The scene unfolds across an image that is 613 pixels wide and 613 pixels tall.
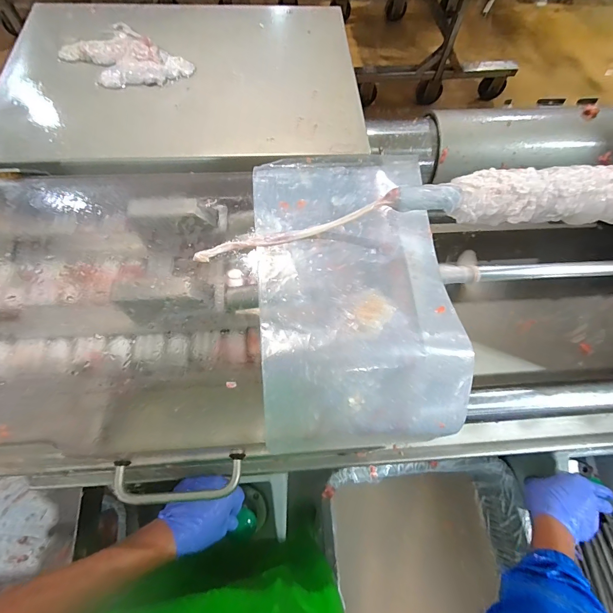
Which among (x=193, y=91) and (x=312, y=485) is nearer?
(x=193, y=91)

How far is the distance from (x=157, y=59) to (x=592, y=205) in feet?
1.85

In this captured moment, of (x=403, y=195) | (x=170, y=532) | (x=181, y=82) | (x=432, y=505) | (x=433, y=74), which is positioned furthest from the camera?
(x=433, y=74)

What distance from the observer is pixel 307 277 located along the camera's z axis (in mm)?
299

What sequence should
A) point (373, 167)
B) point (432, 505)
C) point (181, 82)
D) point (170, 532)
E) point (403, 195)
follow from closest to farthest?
1. point (403, 195)
2. point (373, 167)
3. point (170, 532)
4. point (181, 82)
5. point (432, 505)

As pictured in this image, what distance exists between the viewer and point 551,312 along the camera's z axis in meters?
0.62

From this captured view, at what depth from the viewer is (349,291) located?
0.29 metres

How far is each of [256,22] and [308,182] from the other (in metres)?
0.40

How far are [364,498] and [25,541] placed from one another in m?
0.68

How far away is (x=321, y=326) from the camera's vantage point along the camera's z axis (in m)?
0.28

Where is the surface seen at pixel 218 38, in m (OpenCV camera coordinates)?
(-0.138, -0.419, 0.530)

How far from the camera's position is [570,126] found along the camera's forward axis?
48.1cm

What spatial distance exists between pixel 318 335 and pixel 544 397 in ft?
1.24

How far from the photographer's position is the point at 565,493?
0.49 meters

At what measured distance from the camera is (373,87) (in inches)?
86.64

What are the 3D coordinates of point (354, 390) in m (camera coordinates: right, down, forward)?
(0.040, 0.070, 0.282)

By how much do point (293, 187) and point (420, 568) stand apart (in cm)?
77.7

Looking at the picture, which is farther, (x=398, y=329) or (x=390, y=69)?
(x=390, y=69)

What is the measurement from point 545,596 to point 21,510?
890 millimetres

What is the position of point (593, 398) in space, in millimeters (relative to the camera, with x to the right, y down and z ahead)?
(392, 126, 464)

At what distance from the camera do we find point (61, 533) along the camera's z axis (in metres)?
0.67

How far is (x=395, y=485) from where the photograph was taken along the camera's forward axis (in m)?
0.76

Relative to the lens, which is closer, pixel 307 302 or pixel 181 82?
pixel 307 302
